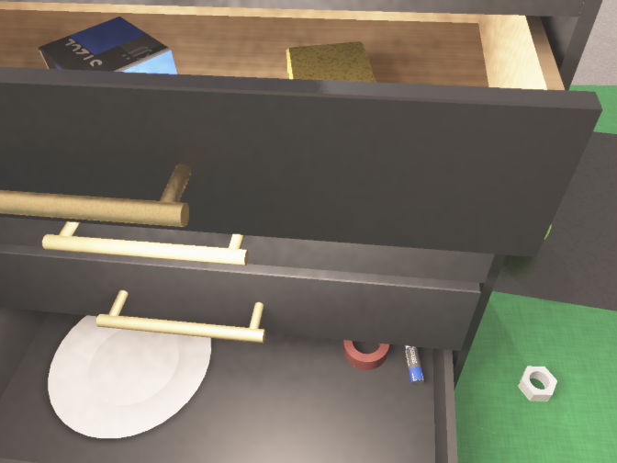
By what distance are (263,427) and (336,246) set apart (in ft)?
0.834

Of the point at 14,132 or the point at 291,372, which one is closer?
the point at 14,132

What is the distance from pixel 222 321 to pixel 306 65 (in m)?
0.250

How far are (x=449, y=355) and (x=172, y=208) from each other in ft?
1.154

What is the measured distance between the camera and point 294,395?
54.8 cm

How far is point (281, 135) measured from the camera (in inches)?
8.99

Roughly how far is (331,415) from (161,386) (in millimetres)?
189

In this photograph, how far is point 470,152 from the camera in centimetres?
22.0

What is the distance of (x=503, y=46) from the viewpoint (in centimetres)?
33.1

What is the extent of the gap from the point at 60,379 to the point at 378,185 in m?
0.478

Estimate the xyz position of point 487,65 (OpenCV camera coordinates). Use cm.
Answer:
(13.5, -12.5, 38.1)

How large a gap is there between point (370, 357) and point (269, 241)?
9.31 inches

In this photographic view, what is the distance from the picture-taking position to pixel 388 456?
501mm

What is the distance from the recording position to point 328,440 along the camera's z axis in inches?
20.26

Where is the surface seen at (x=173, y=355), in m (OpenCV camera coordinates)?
(-0.154, 0.142, 0.583)

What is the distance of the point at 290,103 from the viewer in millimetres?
215

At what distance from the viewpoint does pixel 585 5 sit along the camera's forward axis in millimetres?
235

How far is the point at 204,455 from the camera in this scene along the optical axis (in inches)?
20.15

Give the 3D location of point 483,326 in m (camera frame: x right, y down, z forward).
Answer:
(0.210, 0.114, 0.604)
